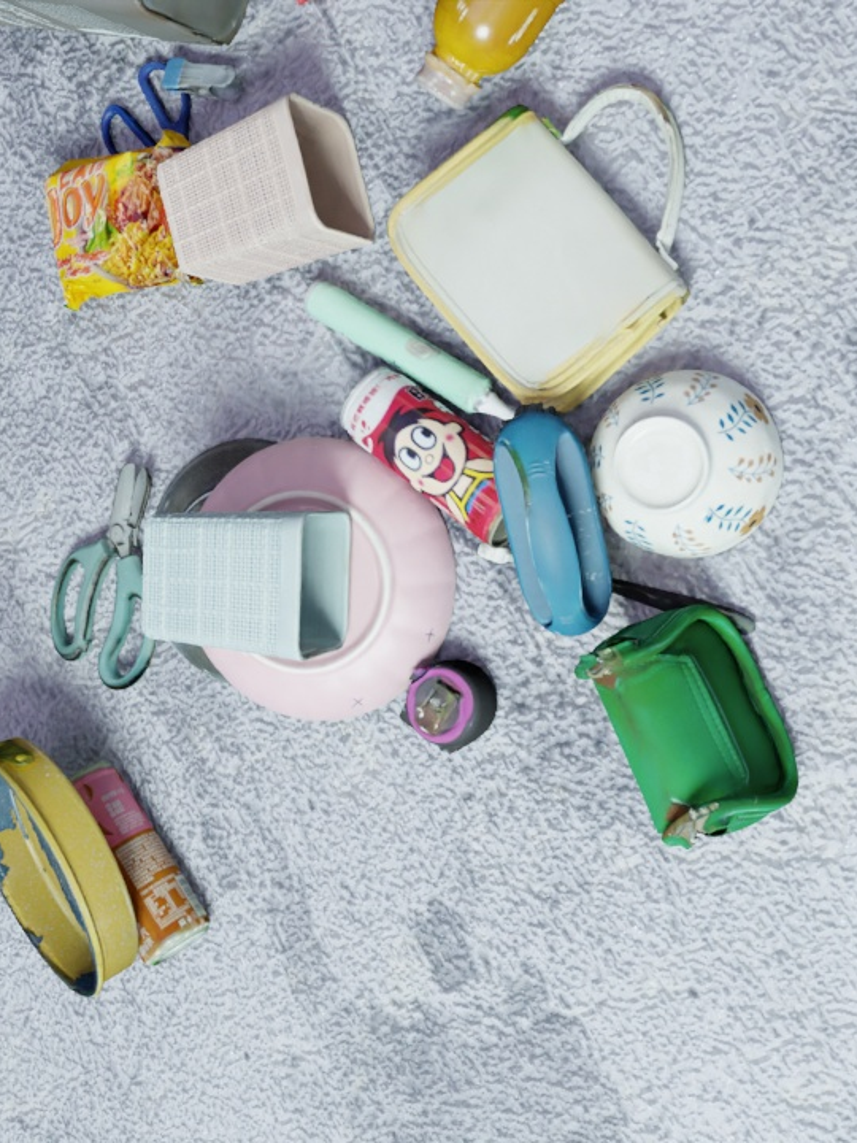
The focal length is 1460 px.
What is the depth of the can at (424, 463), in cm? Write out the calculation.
Edges: (344, 402), (506, 541)
Actual size across the view ≈ 13.6 cm
Size in the image = √((506 - 344)² + (541 - 402)²) = 213 px
Depth = focal length × actual size / size in the image = 1460 × 13.6 / 213 = 93.2 cm
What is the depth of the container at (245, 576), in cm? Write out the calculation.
Edges: (142, 585), (347, 585)
Actual size across the view ≈ 13.0 cm
Size in the image = 347 - 142 = 205 px
Depth = focal length × actual size / size in the image = 1460 × 13.0 / 205 = 92.6 cm
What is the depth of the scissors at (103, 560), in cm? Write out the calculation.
Edges: (121, 468), (130, 685)
Actual size across the view ≈ 16.2 cm
Size in the image = √((130 - 121)² + (685 - 468)²) = 217 px
Depth = focal length × actual size / size in the image = 1460 × 16.2 / 217 = 109.0 cm
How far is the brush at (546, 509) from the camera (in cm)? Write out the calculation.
Edges: (528, 408), (577, 636)
Actual size across the view ≈ 13.6 cm
Size in the image = √((577 - 528)² + (636 - 408)²) = 233 px
Depth = focal length × actual size / size in the image = 1460 × 13.6 / 233 = 85.2 cm
